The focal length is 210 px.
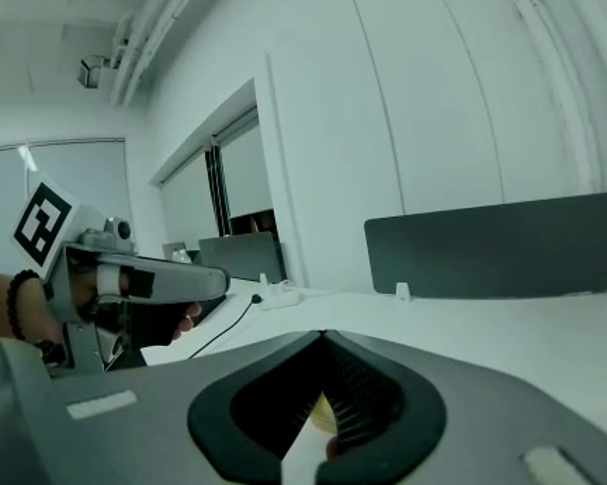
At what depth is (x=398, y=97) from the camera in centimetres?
54.5

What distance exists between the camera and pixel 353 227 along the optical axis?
0.755 metres

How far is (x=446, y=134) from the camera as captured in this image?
0.491m

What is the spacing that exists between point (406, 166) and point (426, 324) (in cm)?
46.0

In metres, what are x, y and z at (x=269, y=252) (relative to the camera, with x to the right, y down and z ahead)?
(-0.150, 0.043, 0.919)

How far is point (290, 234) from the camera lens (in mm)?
922

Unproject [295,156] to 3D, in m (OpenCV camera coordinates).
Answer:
(-0.036, -0.358, 0.845)

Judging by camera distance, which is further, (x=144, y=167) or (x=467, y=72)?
(x=144, y=167)

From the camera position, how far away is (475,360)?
0.291 metres

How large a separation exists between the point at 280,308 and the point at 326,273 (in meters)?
0.261

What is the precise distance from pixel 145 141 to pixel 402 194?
2.993 metres

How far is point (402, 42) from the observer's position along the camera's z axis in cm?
47.6

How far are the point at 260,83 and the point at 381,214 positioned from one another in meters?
0.837

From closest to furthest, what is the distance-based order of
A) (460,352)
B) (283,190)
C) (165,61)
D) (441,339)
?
(460,352) < (441,339) < (283,190) < (165,61)

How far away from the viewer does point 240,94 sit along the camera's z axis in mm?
1007

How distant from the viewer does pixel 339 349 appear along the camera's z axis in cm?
9.4

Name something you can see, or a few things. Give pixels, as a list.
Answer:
- yellow container (318, 414)

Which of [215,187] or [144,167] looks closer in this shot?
[215,187]
